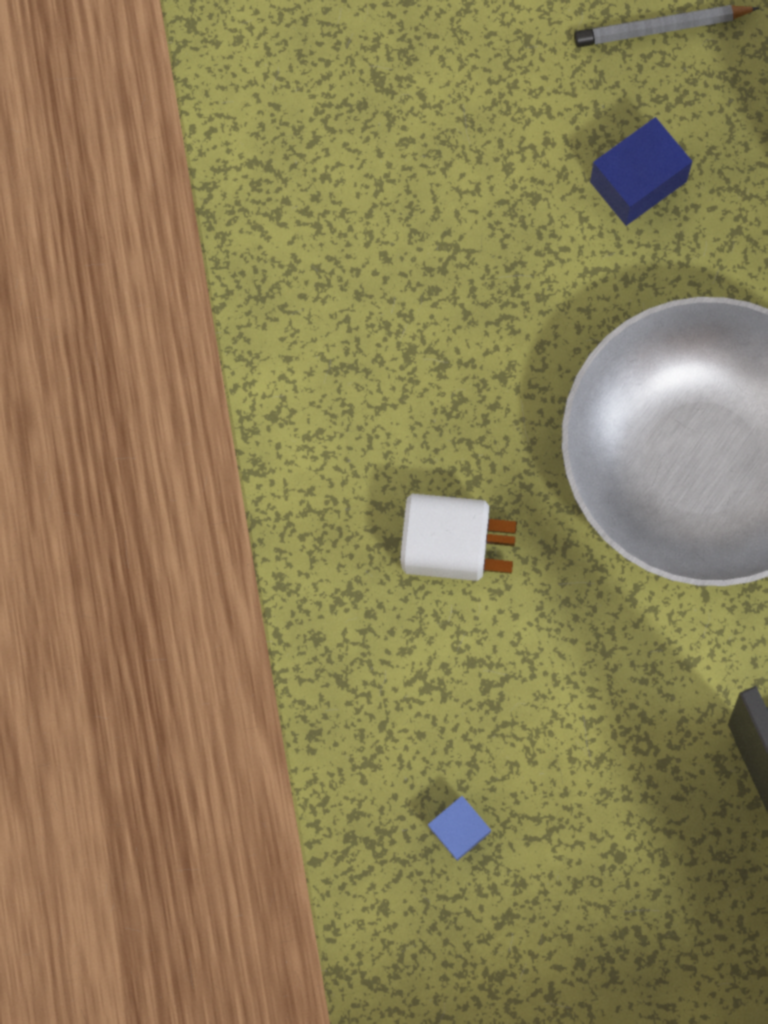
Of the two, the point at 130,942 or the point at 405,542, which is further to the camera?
the point at 130,942

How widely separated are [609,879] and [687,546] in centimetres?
18.3

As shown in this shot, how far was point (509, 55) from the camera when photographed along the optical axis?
122.5cm

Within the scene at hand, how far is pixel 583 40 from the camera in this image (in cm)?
121.6

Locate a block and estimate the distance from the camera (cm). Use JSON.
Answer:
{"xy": [640, 171], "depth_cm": 117.4}

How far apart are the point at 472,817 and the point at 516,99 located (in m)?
0.411

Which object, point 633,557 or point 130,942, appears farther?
point 130,942

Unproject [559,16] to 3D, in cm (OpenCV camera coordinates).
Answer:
(10.1, -28.6, 122.9)

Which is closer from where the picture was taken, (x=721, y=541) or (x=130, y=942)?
(x=721, y=541)

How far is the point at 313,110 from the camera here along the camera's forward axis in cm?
122.3

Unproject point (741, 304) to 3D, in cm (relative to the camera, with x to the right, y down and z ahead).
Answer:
(19.2, -11.1, 114.2)

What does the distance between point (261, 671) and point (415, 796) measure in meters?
0.891

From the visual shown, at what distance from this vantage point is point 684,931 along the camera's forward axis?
1120 millimetres

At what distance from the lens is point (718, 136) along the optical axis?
1.210 m

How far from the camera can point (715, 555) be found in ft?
3.761

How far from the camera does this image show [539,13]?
4.035ft

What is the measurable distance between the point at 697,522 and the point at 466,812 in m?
0.203

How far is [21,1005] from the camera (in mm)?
1965
